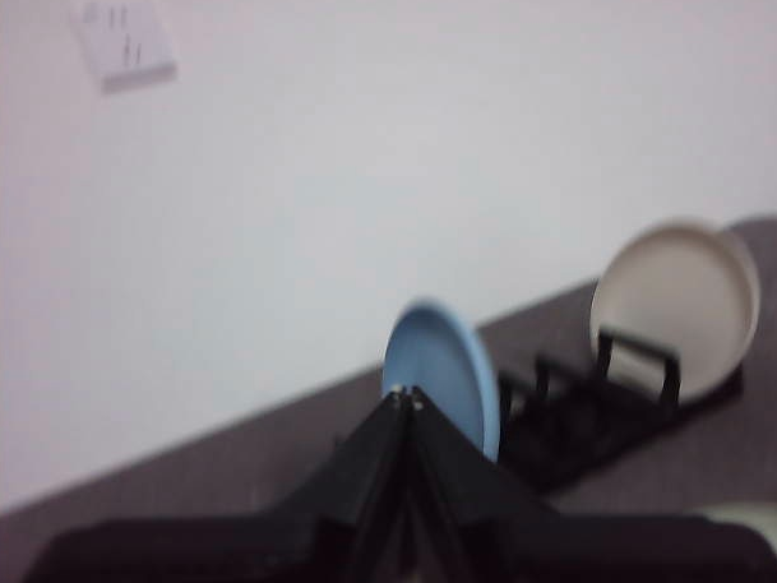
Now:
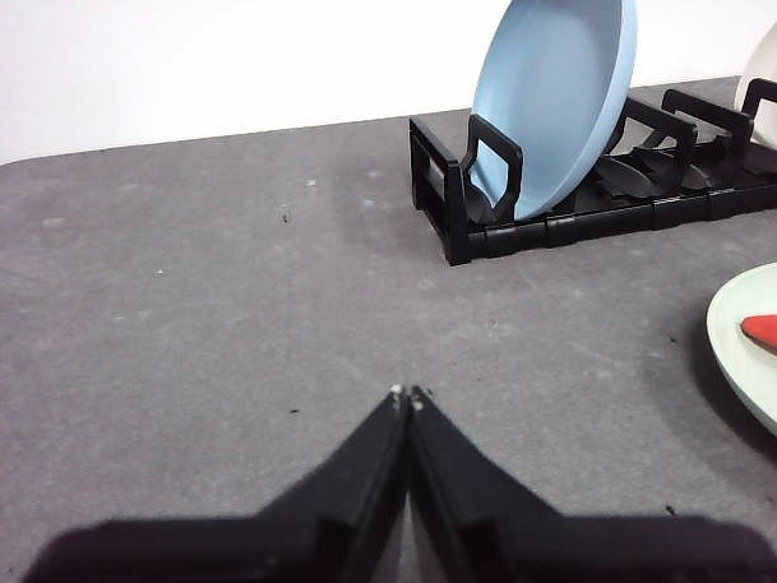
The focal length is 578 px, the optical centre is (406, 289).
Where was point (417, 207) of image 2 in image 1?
hidden
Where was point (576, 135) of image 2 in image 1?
hidden
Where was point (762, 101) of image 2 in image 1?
[610, 348]
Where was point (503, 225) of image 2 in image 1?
hidden
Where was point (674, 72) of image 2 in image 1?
[541, 292]
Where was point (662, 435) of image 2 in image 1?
out of view
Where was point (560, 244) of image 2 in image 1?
hidden
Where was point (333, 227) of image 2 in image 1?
hidden
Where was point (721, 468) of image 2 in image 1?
out of view
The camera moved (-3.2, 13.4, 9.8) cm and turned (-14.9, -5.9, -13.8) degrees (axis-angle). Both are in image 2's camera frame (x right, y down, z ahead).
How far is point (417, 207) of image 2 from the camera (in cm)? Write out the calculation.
Same point in image 1: hidden, so can't triangulate
Depth: about 51.9 cm
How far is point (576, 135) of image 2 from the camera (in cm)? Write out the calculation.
Same point in image 1: hidden, so can't triangulate
Depth: about 40.2 cm
